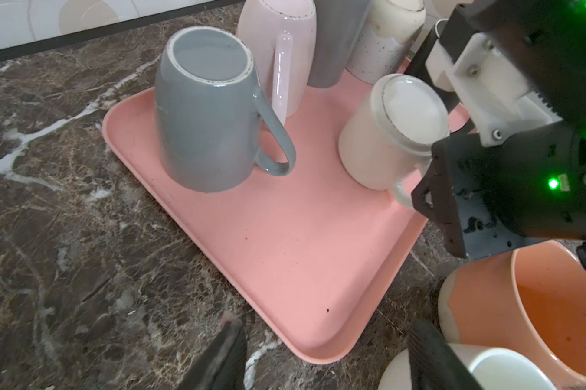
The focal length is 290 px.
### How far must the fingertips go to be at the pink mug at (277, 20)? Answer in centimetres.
Estimated at 22.4 cm.

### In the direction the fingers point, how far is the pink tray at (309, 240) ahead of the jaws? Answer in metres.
0.143 m along the approach axis.

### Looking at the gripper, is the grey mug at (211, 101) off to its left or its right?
For the grey mug at (211, 101), it's left.

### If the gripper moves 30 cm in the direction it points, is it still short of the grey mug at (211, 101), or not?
no

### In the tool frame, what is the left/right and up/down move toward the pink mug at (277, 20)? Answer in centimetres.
In the end effector's frame, pointing the fingers straight at the pink mug at (277, 20) calls for a shift of 3.8 cm to the left and 8.3 cm up.

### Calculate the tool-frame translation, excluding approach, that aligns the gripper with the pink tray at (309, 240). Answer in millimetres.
Move the gripper 14 mm to the left and 79 mm down.

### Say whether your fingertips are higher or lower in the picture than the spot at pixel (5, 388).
In the picture, the fingertips appear higher than the spot at pixel (5, 388).

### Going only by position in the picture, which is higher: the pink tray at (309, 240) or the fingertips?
In the picture, the pink tray at (309, 240) appears higher than the fingertips.

